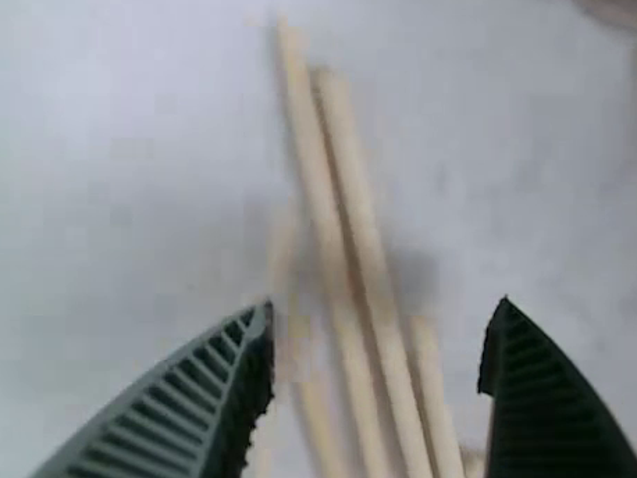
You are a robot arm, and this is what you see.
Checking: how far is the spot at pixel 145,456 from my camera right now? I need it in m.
The spot at pixel 145,456 is at a depth of 0.090 m.
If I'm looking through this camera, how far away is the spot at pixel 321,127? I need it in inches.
The distance from the camera to the spot at pixel 321,127 is 5.5 in.
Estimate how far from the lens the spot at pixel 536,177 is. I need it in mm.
The spot at pixel 536,177 appears at a camera distance of 139 mm.
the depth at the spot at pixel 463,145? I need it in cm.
Measured from the camera, the spot at pixel 463,145 is 13.7 cm away.
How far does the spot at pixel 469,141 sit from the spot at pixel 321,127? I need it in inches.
Straight-line distance, the spot at pixel 321,127 to the spot at pixel 469,141: 1.3 in.
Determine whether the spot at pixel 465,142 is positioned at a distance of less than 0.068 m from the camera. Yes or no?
No.
